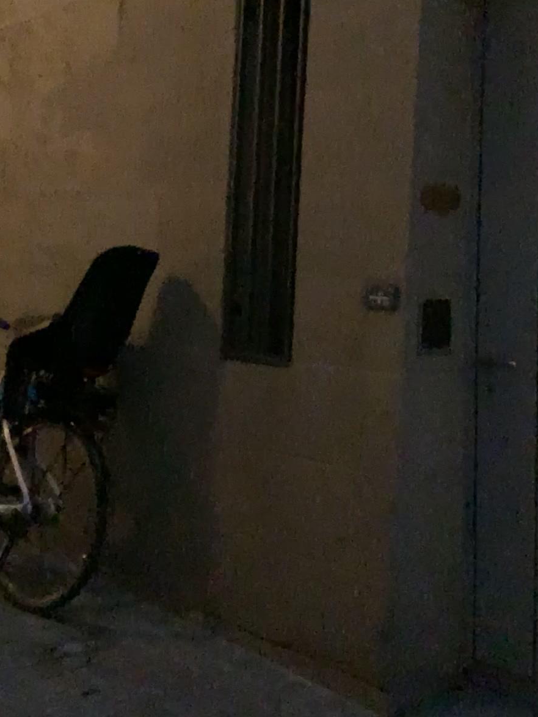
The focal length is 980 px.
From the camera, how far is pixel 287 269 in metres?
3.15

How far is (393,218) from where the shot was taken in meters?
2.85

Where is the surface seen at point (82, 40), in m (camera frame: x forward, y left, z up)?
(3.96, 0.79, 1.33)

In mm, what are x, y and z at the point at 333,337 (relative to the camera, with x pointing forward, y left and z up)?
(2990, -197, 64)

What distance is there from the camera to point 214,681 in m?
3.02

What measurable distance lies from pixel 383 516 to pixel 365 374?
41 cm

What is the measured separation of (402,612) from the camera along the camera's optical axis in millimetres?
2970

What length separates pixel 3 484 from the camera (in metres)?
3.74

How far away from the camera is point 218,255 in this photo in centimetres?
344

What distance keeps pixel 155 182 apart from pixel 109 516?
1.23 meters

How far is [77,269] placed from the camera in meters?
4.05

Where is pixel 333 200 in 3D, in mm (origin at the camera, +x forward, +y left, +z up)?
(2963, -199, 483)

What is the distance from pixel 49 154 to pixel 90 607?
6.23 feet

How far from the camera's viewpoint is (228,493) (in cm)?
334

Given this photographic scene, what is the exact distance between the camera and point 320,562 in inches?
120
